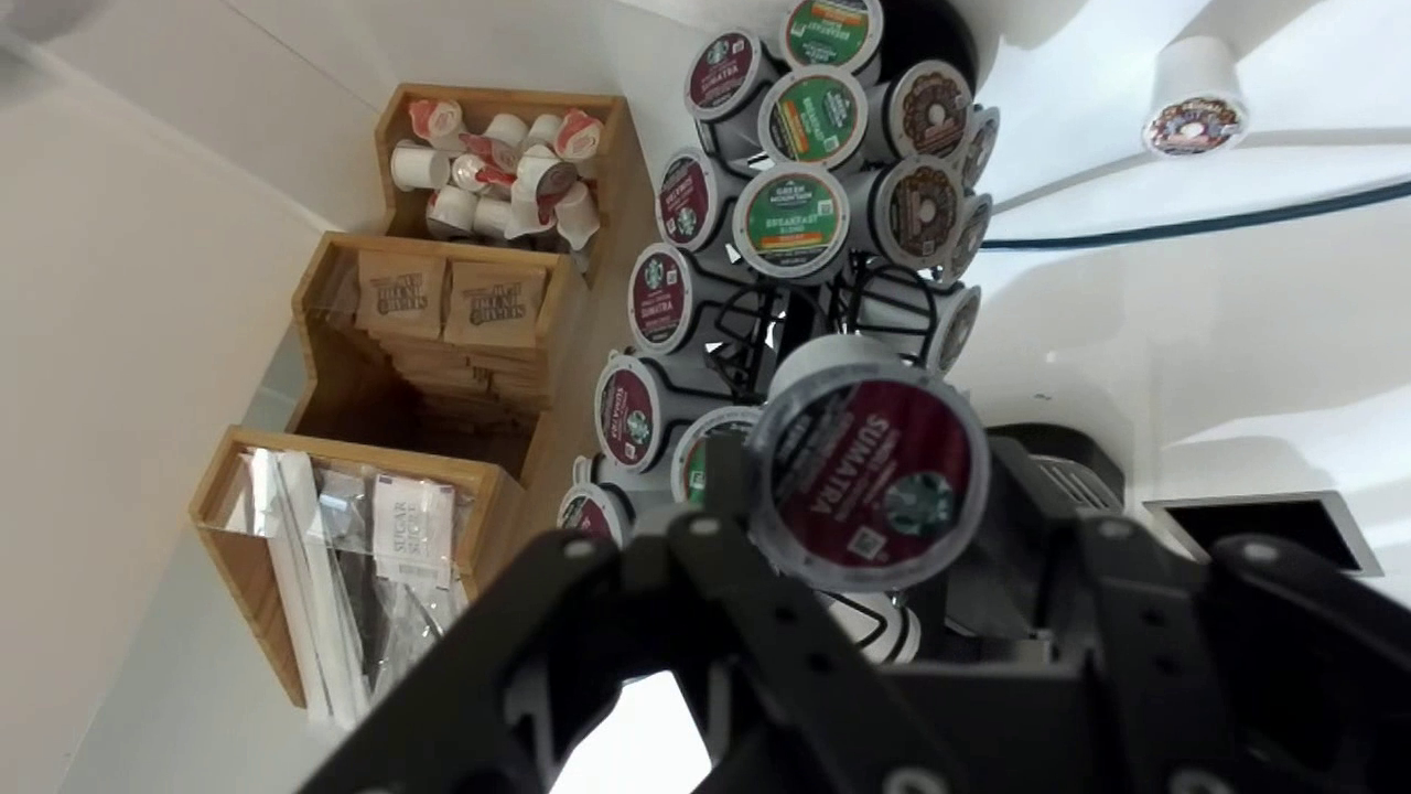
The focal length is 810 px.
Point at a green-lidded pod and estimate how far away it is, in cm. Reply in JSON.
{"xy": [789, 222], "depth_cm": 34.6}
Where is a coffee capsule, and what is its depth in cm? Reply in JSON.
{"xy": [871, 480], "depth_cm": 15.5}
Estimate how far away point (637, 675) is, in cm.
12.0
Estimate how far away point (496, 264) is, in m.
0.49
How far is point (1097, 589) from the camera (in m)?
0.10
